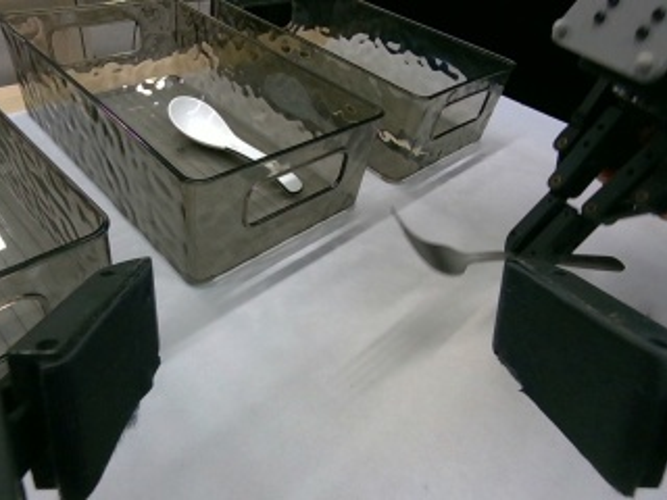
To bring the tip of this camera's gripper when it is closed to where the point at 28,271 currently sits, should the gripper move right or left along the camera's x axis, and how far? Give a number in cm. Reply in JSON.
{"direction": "left", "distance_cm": 11.3}

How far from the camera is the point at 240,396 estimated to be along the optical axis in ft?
0.710

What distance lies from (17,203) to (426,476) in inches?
11.29

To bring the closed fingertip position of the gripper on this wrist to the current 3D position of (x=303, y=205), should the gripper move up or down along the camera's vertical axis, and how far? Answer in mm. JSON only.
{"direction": "up", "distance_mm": 35}

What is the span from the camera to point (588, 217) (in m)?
0.248

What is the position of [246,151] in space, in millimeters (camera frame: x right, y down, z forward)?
(-70, -80, 360)

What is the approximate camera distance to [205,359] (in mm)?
227

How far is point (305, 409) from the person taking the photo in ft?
0.719

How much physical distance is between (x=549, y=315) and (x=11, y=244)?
284mm

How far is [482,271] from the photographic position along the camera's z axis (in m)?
0.321

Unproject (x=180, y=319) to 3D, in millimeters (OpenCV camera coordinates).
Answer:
(-84, 38, 241)

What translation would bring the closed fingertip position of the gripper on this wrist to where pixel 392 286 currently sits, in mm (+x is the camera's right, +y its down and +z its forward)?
(37, 17, 180)

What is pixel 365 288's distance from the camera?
0.287 meters

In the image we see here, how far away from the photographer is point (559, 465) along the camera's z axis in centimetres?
22.6

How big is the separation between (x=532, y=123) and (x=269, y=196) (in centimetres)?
34.1

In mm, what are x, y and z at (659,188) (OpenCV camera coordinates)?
(150, -29, 223)

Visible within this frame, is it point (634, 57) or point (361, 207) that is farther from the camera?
point (361, 207)

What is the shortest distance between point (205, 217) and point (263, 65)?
187 millimetres

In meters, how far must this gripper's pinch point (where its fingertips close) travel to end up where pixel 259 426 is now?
0.126

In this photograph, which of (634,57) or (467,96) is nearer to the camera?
(634,57)

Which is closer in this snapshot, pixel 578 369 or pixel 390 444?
pixel 578 369

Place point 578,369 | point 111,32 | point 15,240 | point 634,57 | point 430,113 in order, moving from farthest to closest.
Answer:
point 111,32 → point 430,113 → point 15,240 → point 634,57 → point 578,369

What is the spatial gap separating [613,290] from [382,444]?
218 mm

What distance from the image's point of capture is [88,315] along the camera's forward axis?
0.222 ft

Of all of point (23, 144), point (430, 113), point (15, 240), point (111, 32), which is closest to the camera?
point (23, 144)

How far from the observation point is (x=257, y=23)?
1.332ft

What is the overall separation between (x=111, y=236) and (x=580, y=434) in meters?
0.271
